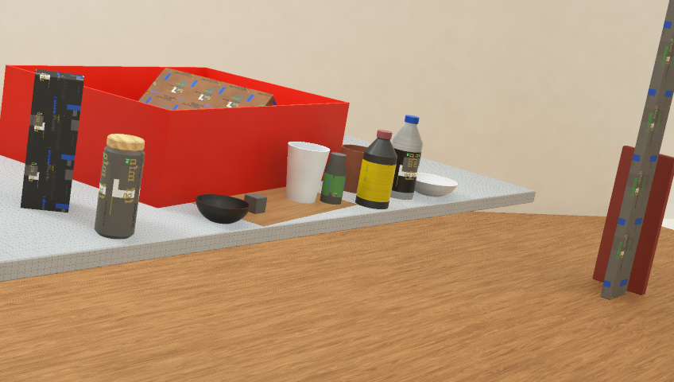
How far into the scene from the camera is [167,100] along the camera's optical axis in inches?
84.27

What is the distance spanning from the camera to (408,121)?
7.163 feet

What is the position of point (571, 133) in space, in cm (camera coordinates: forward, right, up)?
(585.2, 131.7, 32.3)

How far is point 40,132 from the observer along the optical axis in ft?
5.321

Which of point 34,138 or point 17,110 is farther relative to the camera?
point 17,110

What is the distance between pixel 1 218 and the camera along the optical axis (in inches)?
61.83

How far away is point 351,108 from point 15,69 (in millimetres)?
3254

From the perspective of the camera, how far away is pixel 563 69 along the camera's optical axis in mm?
5698

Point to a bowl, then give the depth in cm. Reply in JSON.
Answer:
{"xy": [222, 208], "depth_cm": 172.6}

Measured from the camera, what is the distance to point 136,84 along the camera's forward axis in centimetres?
225.7

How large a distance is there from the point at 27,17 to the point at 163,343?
1.807m

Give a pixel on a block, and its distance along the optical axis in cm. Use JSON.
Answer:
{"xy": [256, 203], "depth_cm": 185.6}

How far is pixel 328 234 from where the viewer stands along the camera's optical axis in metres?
4.643

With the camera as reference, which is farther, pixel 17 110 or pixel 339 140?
pixel 339 140

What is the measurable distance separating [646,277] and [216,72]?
2.717m

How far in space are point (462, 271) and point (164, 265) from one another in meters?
1.309

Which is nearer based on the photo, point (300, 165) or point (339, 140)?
point (300, 165)

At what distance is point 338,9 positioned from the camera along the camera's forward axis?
4930 millimetres

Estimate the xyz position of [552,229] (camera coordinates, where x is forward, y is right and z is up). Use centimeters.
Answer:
(554.7, 114.7, -20.5)
